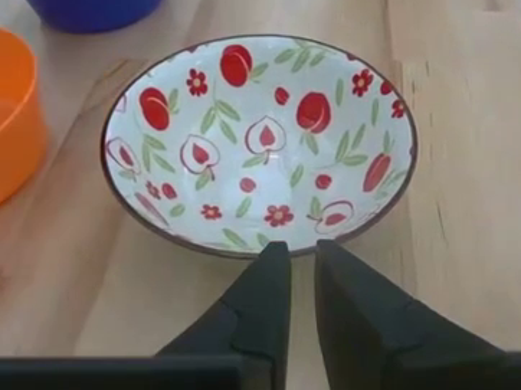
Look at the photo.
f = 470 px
how far ahead along the gripper direction is the white red-patterned mini bowl at (x=264, y=141)
Around 5.1 inches to go.
How much left-right adjustment before the fingers are lined up with the white red-patterned mini bowl at (x=264, y=141)?
Probably 0.4 inches to the left.
